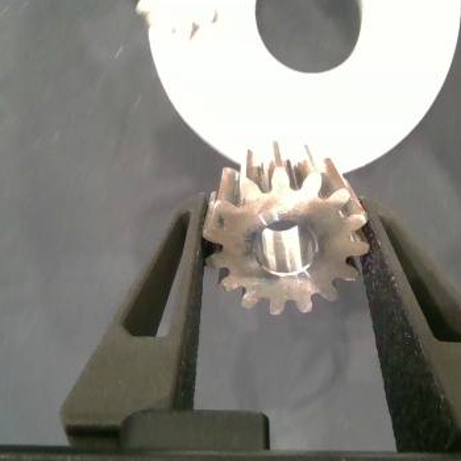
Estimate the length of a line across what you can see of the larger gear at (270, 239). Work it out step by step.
True span ≈ 3.6 cm
Edges: (227, 270), (348, 187)
Span in the image = √((348 − 227)² + (270 − 187)²) = 147 px
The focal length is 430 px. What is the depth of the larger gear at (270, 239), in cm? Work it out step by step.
Depth = focal length × true span ÷ span in the image = 430 × 3.6 ÷ 147 = 10.5 cm
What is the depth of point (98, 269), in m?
0.210
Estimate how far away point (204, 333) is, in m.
0.224
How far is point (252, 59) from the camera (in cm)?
19.3
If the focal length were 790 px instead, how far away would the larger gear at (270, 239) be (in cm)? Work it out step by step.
Depth = focal length × true span ÷ span in the image = 790 × 3.6 ÷ 147 = 19.3 cm
